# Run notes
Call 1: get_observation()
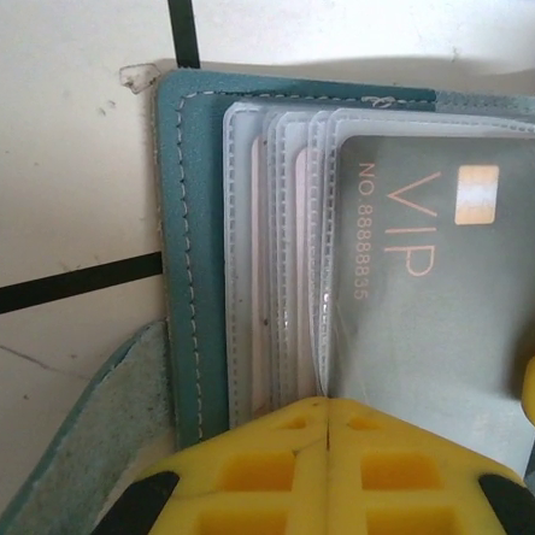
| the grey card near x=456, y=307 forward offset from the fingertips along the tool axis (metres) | 0.009 |
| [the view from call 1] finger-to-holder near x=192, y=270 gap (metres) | 0.040 |
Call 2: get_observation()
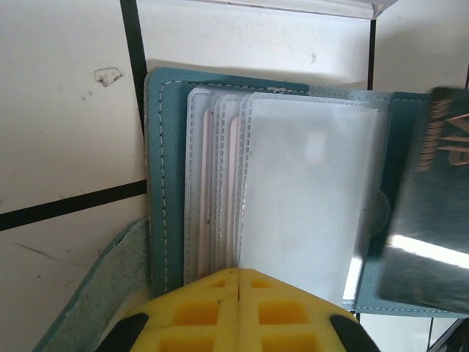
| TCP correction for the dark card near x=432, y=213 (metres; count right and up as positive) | 0.072, 0.013 |
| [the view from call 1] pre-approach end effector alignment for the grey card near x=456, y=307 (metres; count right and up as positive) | 0.025, 0.021 |
